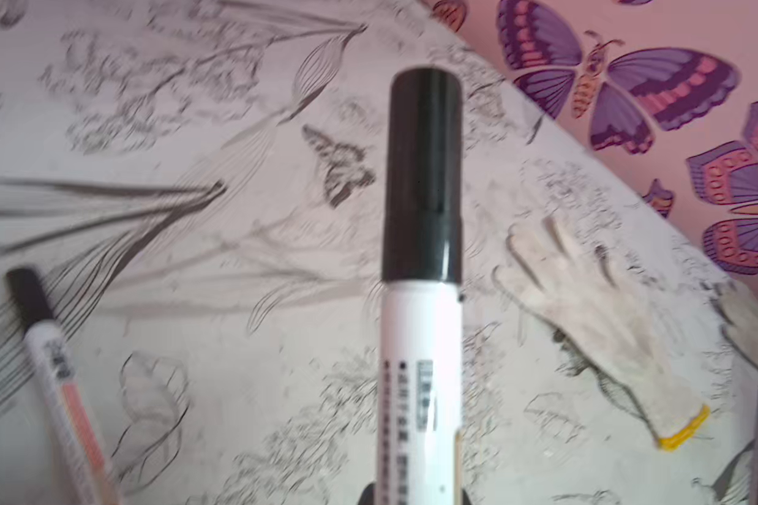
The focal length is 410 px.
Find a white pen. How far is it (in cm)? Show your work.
Pixel: (417, 486)
Endpoints: (379, 358), (461, 359)
Span in pixels = √((461 − 379)² + (359 − 358)²) = 82 px
Real span ≈ 1.2 cm
Depth = focal length × real span / span in pixels = 410 × 1.2 / 82 = 6.0 cm
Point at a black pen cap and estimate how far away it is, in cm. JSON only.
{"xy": [26, 287], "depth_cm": 20.4}
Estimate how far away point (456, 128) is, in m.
0.067
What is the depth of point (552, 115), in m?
0.633
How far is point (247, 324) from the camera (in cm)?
24.6
